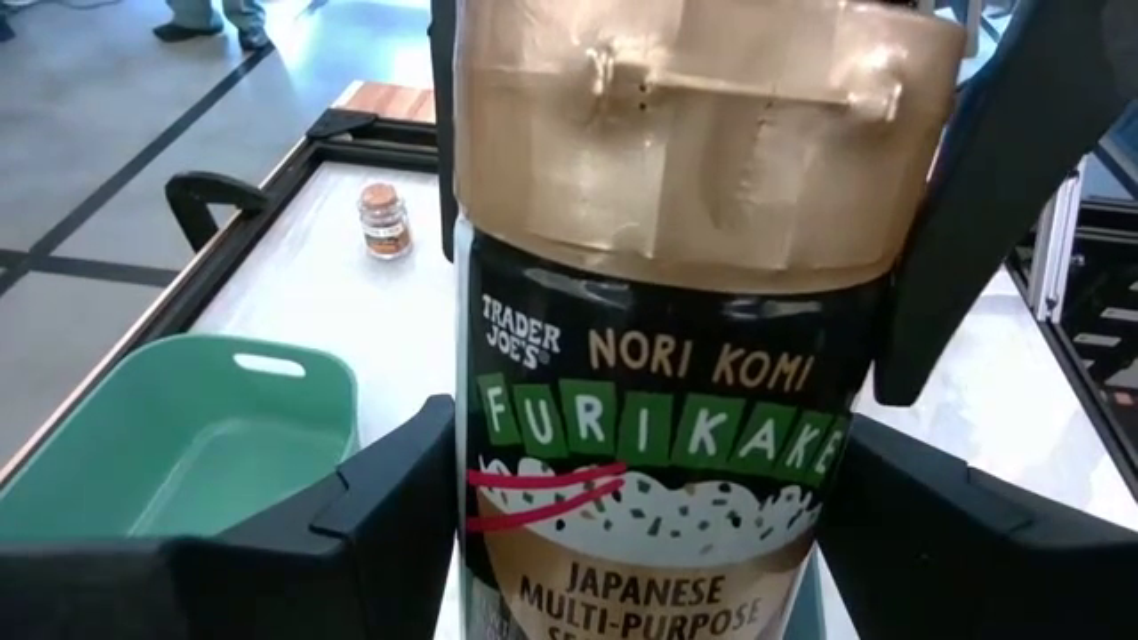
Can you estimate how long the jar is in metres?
0.067
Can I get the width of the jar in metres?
0.040
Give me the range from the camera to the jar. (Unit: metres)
0.501
